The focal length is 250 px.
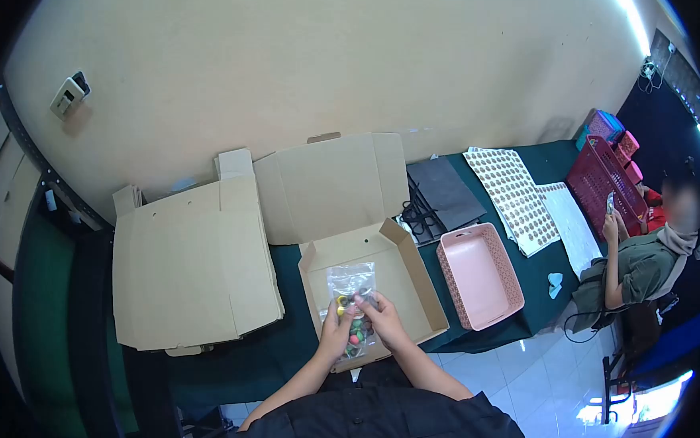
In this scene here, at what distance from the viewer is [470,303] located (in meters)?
0.64

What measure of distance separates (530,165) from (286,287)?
128.9cm

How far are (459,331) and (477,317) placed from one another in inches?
3.16

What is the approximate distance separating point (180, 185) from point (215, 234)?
0.945 ft

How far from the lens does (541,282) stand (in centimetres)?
67.9

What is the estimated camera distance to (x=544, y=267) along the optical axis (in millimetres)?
713

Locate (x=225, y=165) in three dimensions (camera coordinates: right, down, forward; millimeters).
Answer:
(-341, -145, 594)

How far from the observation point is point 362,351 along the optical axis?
598 mm

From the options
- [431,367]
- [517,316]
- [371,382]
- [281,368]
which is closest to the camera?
[431,367]

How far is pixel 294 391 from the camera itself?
14.08 inches

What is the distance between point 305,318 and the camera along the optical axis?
639mm

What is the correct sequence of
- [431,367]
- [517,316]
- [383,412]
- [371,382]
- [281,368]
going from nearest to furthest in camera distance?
[383,412], [431,367], [371,382], [281,368], [517,316]

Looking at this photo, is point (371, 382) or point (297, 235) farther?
point (297, 235)

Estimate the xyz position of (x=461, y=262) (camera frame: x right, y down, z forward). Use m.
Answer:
(0.347, 0.138, 0.700)

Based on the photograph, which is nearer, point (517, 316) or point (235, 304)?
point (235, 304)

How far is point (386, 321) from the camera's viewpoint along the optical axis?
425mm

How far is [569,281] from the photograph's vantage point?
26.94 inches

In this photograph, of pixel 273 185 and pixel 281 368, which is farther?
pixel 273 185

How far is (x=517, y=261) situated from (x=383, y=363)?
60.5cm

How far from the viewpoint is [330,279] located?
1.504 feet

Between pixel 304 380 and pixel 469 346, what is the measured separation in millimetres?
578

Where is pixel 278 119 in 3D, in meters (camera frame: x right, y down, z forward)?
(-0.214, -0.297, 0.666)

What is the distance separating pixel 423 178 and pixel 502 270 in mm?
437
